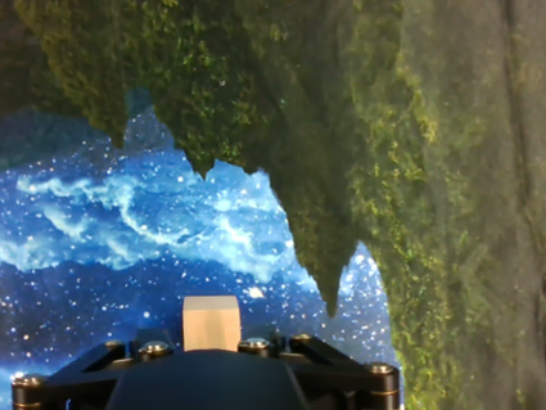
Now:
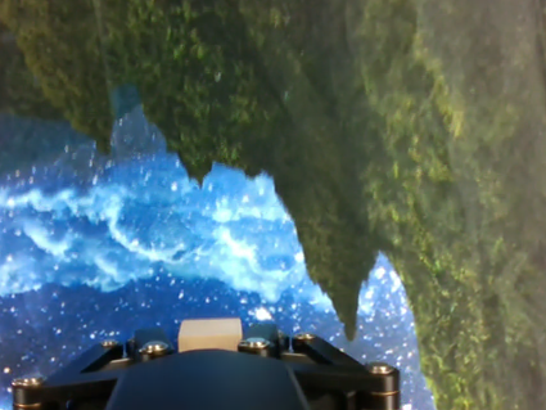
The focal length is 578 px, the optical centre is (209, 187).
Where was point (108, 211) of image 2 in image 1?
[120, 198]
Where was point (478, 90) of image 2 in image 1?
[451, 103]
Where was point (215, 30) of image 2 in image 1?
[221, 40]
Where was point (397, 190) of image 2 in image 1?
[377, 188]
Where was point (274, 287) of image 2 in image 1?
[266, 269]
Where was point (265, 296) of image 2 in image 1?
[258, 277]
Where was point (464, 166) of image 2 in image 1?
[436, 168]
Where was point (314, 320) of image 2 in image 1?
[300, 299]
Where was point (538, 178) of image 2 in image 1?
[499, 181]
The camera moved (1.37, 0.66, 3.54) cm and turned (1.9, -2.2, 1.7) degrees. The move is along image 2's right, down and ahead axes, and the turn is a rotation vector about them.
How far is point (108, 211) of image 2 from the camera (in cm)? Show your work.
In image 1: (120, 198)
Lens distortion: small
Without the rotation = (120, 198) rotated by (-1.9, 2.2, -1.7) degrees = (143, 219)
Disparity in x = 143 − 108 = 35 px
Pixels from centre = 143 − 209 = -66 px
Depth = (focal length × move right − pixels from centre × move ahead) ÷ disparity = (578 × 1.37 − (-66) × 3.54) ÷ 35 = (791.86 − (-233.64)) ÷ 35 = 1025.5 ÷ 35 = 29.3 cm
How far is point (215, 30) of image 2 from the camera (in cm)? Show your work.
In image 1: (221, 40)
Lens distortion: small
Without the rotation = (221, 40) rotated by (-1.9, 2.2, -1.7) degrees = (239, 59)
Disparity in y = 59 − 30 = 29 px
Pixels from centre = 59 − 187 = -128 px
Depth = (focal length × move down − pixels from centre × move ahead) ÷ disparity = (578 × 0.66 − (-128) × 3.54) ÷ 29 = (381.48 − (-453.12)) ÷ 29 = 834.6 ÷ 29 = 28.8 cm
